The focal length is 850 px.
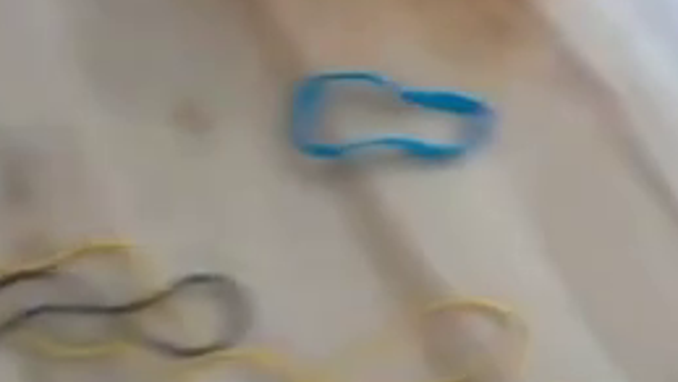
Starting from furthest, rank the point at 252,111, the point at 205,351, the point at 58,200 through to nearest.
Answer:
the point at 252,111
the point at 58,200
the point at 205,351

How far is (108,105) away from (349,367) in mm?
133

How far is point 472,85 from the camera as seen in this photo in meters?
0.331

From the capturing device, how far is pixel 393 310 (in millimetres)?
284

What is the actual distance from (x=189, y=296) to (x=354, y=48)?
4.67 inches

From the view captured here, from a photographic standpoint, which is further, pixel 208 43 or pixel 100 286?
pixel 208 43

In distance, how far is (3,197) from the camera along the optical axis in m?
0.298

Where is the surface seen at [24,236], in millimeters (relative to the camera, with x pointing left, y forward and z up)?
(108, 291, -16)

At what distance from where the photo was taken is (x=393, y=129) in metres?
0.319

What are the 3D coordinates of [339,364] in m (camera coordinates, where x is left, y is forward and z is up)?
(0.000, 0.274, -0.057)

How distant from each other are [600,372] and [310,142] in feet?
0.424

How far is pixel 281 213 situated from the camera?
0.300 meters

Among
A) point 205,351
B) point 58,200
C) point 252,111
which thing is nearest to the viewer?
point 205,351

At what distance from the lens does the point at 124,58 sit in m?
0.330

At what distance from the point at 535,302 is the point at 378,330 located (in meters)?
0.055

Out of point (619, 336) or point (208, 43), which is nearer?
point (619, 336)

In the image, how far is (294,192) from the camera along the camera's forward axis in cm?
30.5

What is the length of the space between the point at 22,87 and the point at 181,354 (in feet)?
0.402

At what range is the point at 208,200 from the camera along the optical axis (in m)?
0.301

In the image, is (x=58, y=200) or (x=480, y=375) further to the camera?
(x=58, y=200)

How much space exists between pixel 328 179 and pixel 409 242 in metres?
0.037

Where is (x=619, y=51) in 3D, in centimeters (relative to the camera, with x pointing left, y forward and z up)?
(-11.0, 34.3, 5.4)

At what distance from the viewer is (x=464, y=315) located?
0.284m
